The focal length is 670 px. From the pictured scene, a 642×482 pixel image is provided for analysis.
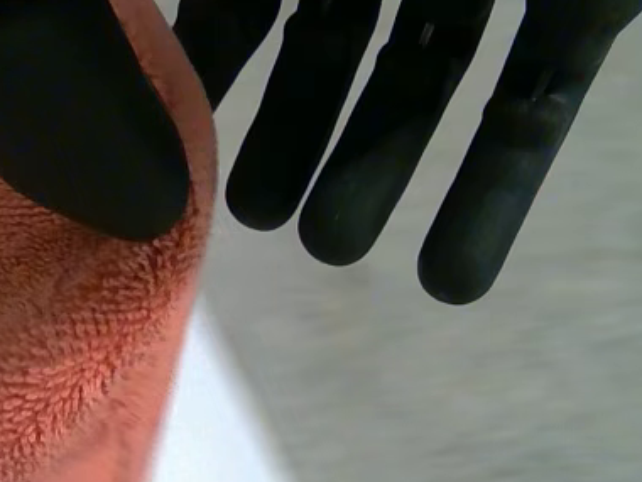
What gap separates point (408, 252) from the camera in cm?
61.9

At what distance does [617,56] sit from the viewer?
558mm

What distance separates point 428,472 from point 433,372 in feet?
0.335

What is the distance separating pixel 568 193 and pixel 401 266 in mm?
152

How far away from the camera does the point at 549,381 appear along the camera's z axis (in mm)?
608

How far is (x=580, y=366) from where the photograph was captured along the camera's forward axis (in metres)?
0.600

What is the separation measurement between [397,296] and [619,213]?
19.6cm

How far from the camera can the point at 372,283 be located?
2.069 feet

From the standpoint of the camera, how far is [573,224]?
0.584 meters

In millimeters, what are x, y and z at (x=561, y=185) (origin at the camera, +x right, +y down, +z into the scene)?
(200, -46, 582)

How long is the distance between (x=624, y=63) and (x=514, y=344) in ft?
0.809

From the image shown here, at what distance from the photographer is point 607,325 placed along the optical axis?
1.936ft

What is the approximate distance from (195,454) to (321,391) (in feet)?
0.510

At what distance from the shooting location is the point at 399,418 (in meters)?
0.645

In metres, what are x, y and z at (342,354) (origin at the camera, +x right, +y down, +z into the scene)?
(0.020, 0.110, 0.648)

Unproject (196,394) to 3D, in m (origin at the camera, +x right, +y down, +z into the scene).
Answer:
(-0.114, 0.141, 0.598)

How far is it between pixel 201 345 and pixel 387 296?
0.188m

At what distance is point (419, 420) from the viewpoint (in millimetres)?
640
